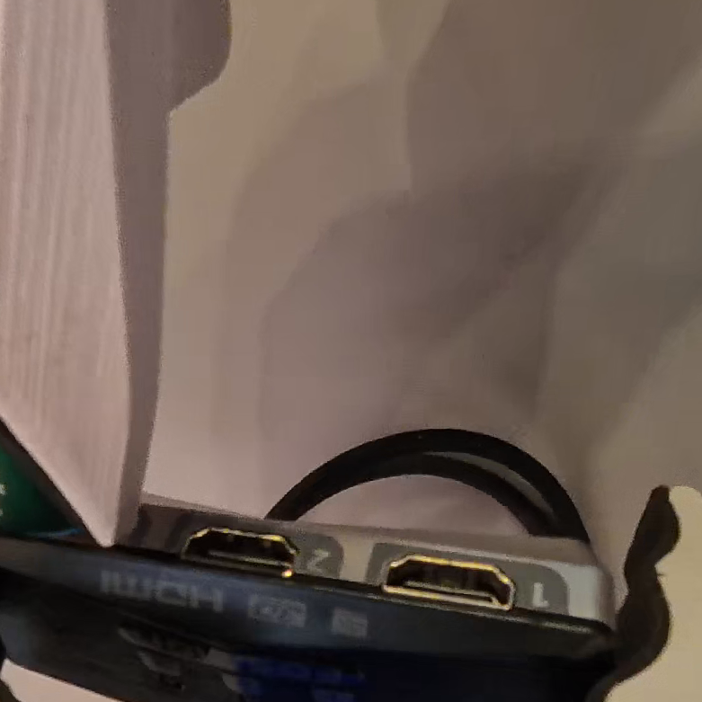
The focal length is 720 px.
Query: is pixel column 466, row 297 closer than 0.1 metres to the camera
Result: no
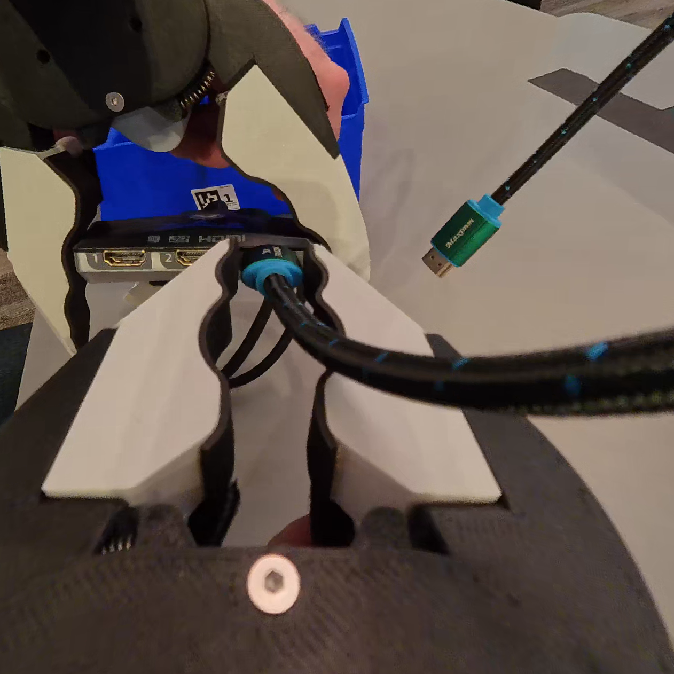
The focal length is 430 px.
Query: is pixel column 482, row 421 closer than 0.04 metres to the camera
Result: no
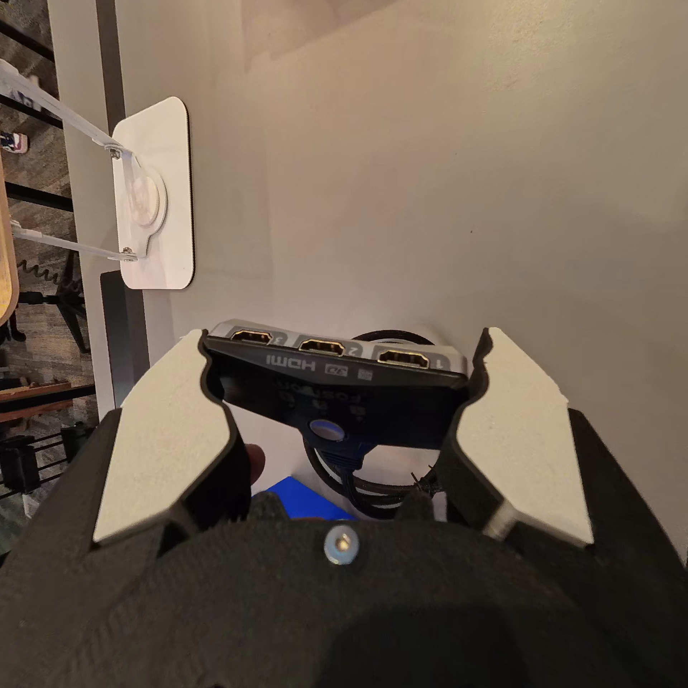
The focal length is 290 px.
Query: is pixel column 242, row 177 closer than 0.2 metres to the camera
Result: no
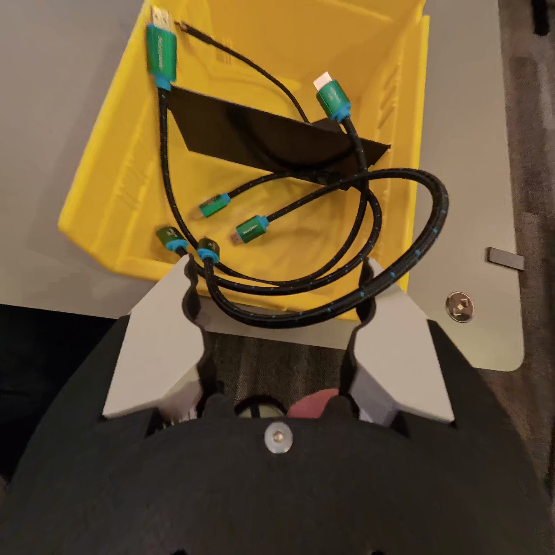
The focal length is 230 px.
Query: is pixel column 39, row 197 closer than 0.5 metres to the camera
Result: yes
